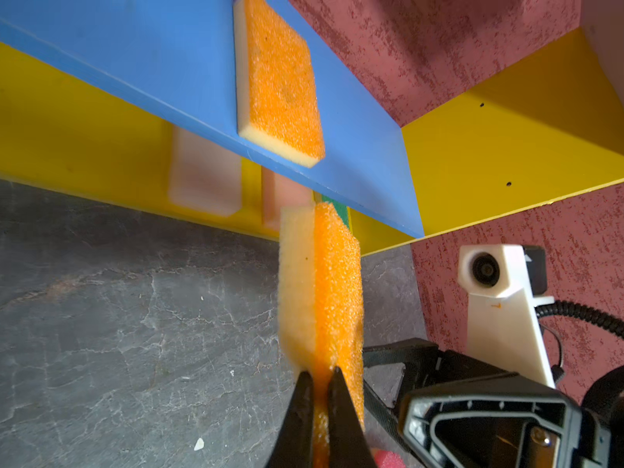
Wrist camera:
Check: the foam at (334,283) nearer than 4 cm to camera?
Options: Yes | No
No
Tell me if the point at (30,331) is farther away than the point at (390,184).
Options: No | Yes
No
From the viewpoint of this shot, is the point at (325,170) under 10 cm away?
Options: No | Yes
No
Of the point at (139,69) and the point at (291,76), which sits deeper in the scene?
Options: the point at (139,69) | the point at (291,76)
the point at (291,76)
